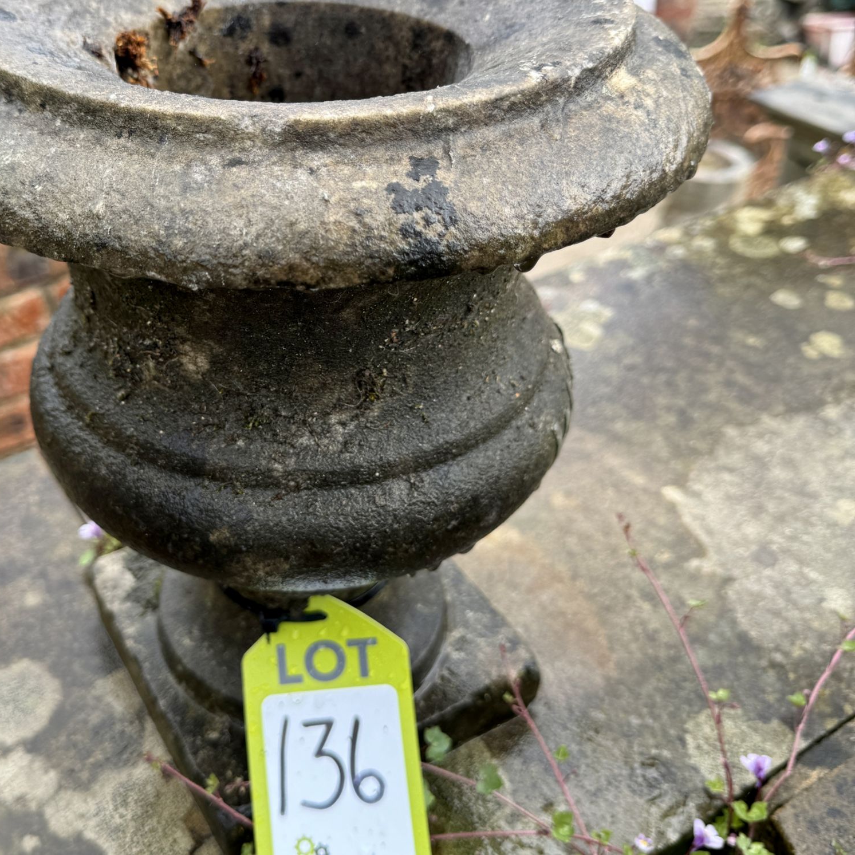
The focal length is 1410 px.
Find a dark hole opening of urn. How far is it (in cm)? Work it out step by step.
Pixel: (303, 55)
Edge pixels: (118, 59), (468, 52)
Span in pixels = √((468 − 118)² + (59 − 52)²) = 350 px
Physical span ≈ 15.1 cm
Distance from the camera = focal length × physical span ÷ span in pixels = 1410 × 15.1 ÷ 350 = 60.8 cm
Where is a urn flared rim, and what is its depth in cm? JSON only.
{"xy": [300, 162], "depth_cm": 45.0}
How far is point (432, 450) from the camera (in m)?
0.530
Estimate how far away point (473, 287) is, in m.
0.522
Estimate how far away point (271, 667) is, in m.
0.582
